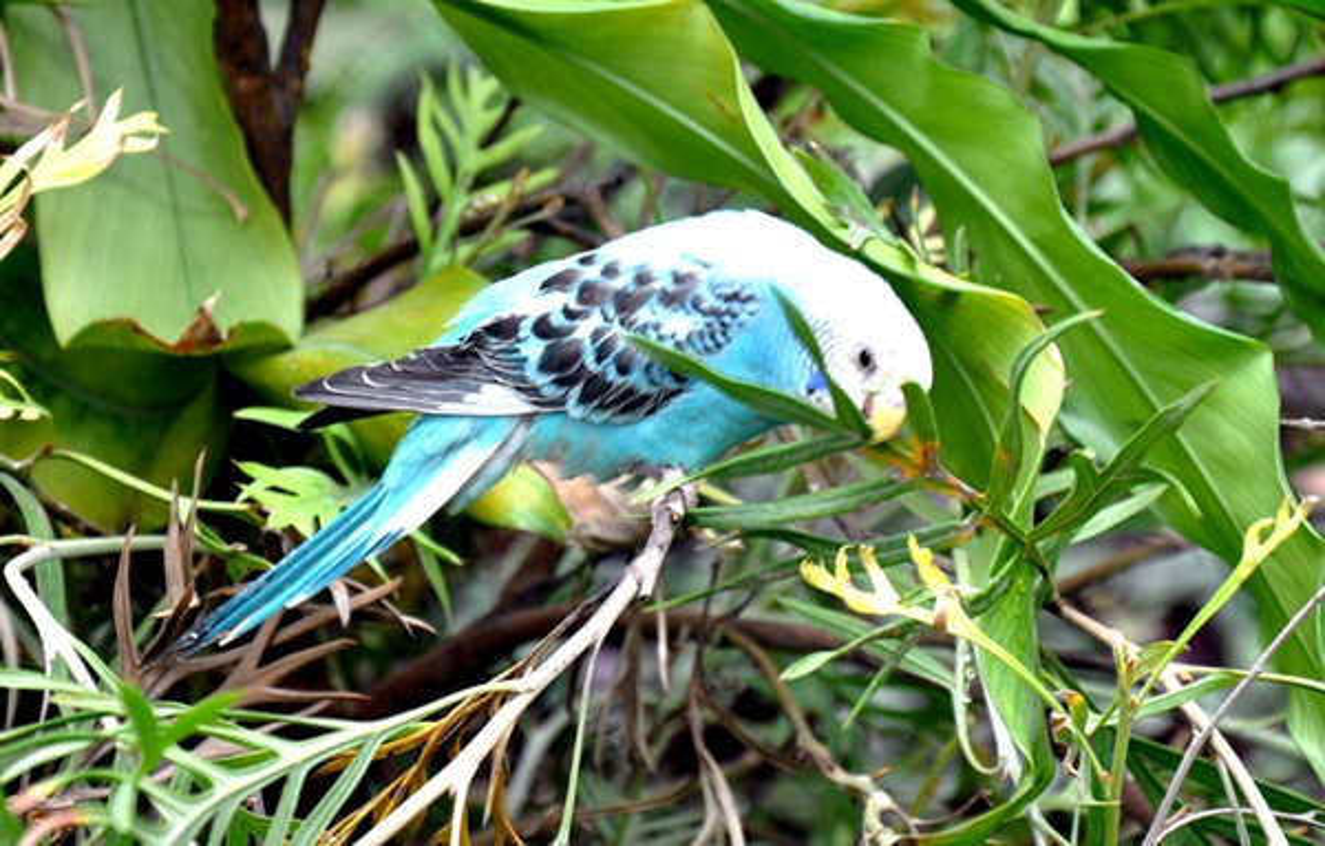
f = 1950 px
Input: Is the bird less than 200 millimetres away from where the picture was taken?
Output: no
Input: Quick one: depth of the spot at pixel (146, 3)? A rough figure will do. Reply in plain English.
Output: 423 millimetres from the camera.
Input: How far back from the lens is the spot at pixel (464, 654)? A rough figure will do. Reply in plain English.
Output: Its depth is about 436 millimetres.
